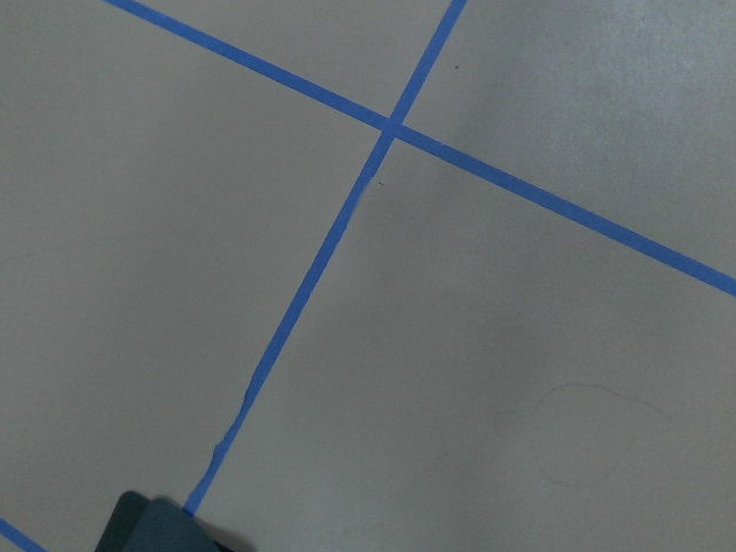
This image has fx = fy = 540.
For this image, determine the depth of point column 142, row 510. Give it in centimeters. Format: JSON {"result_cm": 38.5}
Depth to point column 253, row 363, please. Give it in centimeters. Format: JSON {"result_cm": 38.1}
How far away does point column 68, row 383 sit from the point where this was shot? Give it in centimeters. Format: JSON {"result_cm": 40.3}
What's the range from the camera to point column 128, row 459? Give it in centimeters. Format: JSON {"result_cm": 39.2}
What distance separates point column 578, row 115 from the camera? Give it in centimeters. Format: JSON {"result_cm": 35.6}
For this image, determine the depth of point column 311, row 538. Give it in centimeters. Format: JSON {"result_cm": 36.7}
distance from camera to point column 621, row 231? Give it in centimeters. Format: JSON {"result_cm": 34.7}
